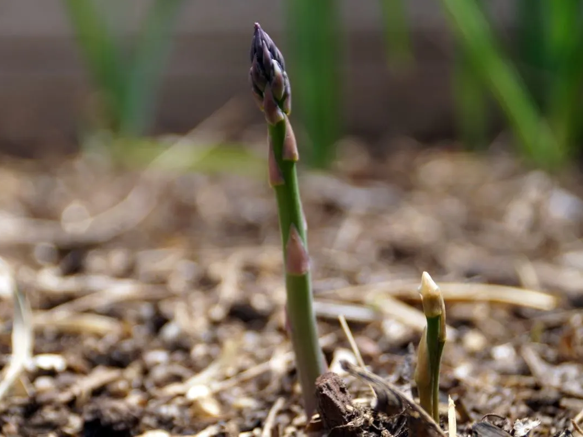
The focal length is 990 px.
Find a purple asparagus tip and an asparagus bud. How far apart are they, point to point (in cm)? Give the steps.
Purple asparagus tip: pixel (269, 77), depth ~ 30.1 cm
Asparagus bud: pixel (430, 345), depth ~ 29.5 cm
Gap across the image ~ 9.4 cm
Depth gap = 30.1 - 29.5 = 0.6 cm
Total distance = sqrt(gap across the image**2 + depth gap**2) = sqrt(9.4**2 + 0.6**2) = 9.4 cm
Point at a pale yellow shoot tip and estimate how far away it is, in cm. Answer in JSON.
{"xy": [431, 297], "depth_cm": 28.5}
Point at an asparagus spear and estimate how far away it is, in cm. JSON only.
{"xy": [288, 206], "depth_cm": 30.5}
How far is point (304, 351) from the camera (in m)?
0.322
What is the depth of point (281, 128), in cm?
29.9
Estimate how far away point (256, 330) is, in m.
0.455
